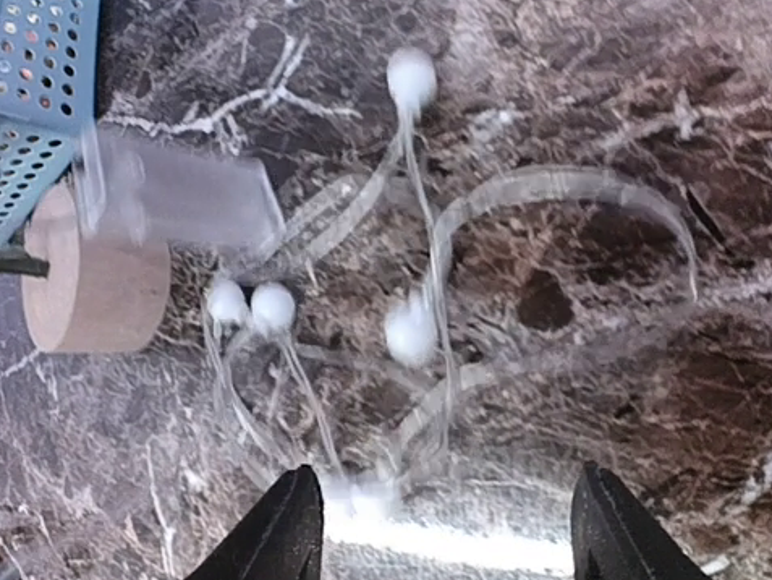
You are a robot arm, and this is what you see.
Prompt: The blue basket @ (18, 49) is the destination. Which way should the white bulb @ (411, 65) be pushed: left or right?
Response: left

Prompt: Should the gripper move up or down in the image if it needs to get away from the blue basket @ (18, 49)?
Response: down

